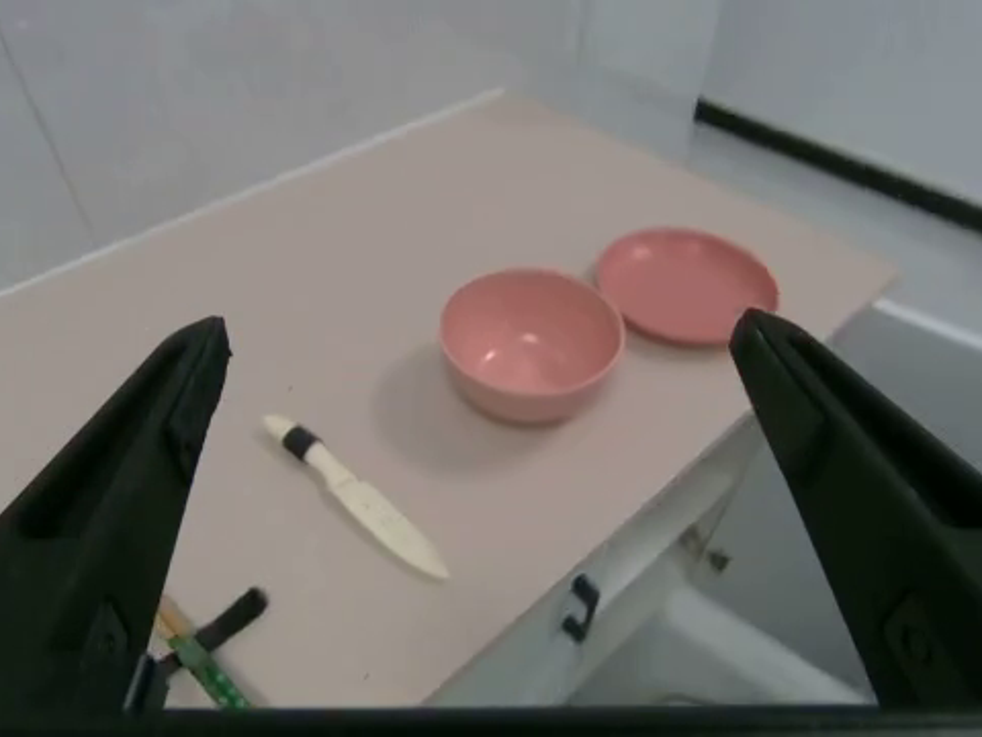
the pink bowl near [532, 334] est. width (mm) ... 145
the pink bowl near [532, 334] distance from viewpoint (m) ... 0.60
